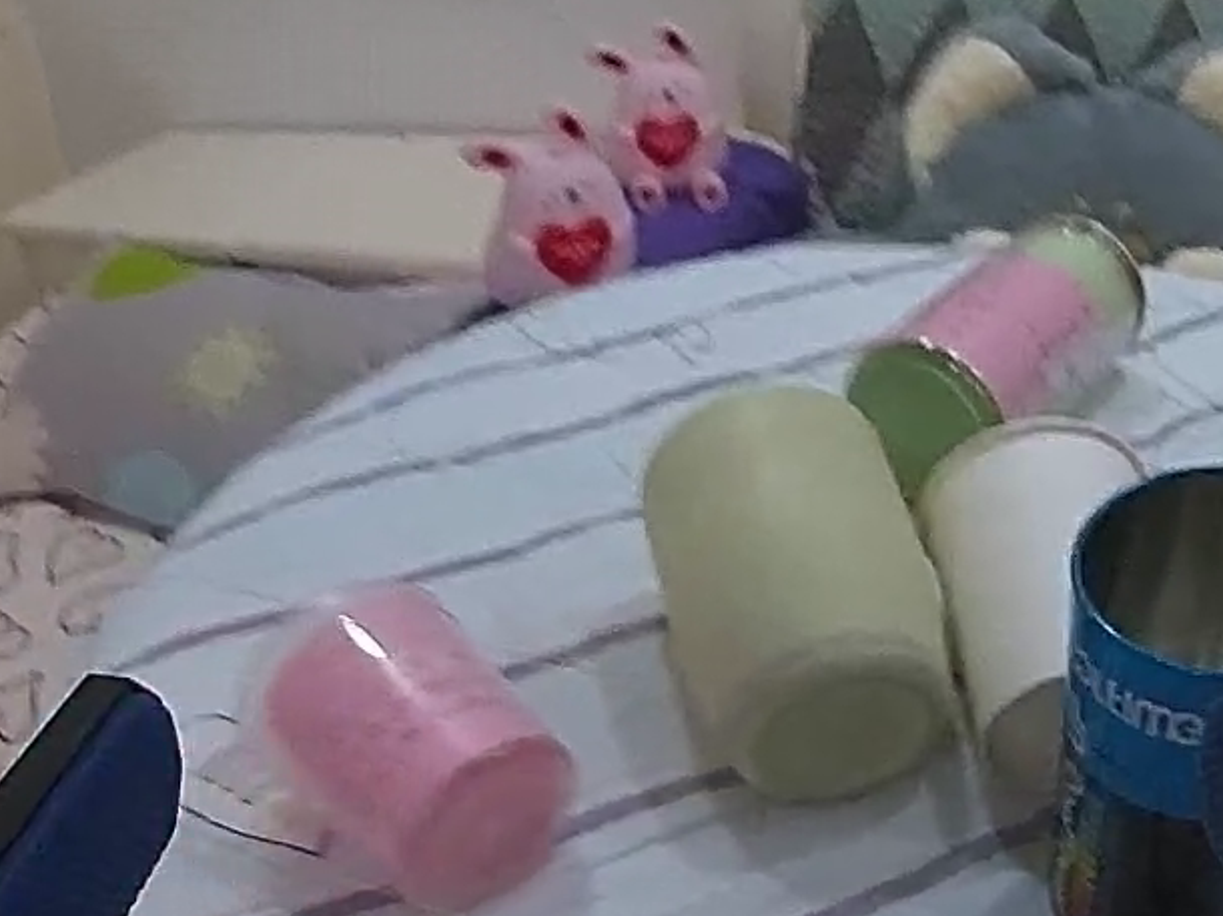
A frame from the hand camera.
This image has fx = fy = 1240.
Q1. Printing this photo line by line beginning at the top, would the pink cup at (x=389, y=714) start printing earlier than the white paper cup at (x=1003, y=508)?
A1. No

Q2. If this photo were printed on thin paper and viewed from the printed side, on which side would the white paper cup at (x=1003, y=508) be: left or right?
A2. Right

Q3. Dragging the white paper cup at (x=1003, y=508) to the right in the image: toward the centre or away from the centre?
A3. Away from the centre

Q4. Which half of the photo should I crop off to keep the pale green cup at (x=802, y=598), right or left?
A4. Left

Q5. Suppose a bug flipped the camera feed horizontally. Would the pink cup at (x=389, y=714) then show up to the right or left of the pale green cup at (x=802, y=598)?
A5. Right

